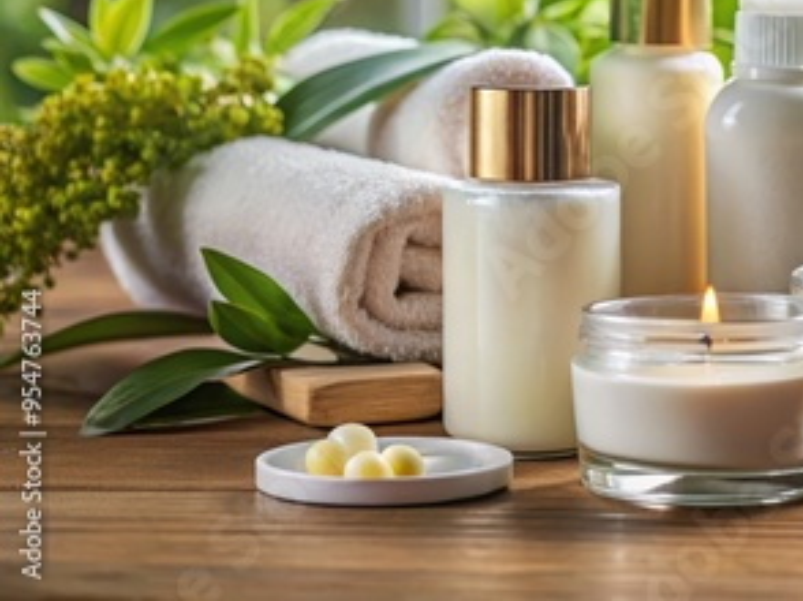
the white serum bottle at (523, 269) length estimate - 126 millimetres
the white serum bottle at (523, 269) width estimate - 62 millimetres
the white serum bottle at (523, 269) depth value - 1150 millimetres
